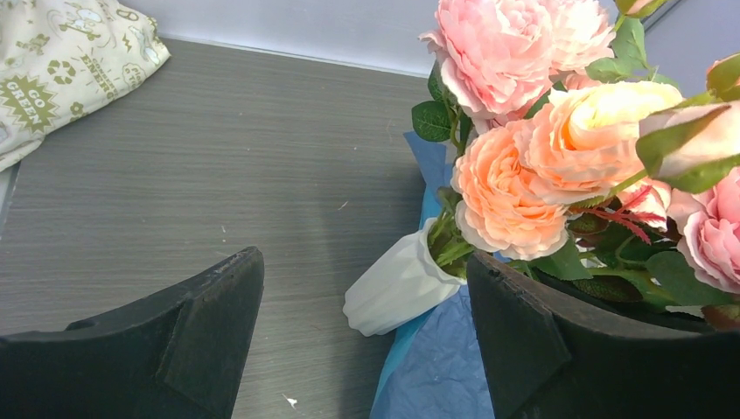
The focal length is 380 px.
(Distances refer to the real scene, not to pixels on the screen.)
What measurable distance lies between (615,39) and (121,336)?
12.39 inches

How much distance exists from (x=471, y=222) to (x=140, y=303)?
0.156 metres

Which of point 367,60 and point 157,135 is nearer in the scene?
point 157,135

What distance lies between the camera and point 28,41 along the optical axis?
48.6 centimetres

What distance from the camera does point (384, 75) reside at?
80.2cm

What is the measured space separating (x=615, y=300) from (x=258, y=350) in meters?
0.399

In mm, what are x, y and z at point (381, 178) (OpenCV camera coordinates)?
(21, -56, 669)

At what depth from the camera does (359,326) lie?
50.4cm

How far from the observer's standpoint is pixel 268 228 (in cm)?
55.2

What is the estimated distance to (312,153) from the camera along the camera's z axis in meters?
0.643

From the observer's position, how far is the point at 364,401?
1.593ft

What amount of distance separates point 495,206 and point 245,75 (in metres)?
0.610

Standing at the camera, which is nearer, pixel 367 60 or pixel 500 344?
pixel 500 344

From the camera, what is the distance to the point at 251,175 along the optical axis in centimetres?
58.4

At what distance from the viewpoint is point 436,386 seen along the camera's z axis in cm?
52.4

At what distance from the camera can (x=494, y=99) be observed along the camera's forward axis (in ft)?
0.666

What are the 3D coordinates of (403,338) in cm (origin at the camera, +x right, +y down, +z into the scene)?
(4.4, 16.7, 48.7)

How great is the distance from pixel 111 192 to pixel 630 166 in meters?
0.571

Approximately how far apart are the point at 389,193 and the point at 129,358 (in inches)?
23.58

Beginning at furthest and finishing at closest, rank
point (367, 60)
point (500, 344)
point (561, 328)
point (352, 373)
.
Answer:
point (367, 60)
point (352, 373)
point (500, 344)
point (561, 328)

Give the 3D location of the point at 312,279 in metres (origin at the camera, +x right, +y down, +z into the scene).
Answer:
(-0.082, 0.100, 0.539)

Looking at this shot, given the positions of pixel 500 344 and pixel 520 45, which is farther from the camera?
pixel 520 45

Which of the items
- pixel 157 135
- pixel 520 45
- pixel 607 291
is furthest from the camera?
pixel 157 135
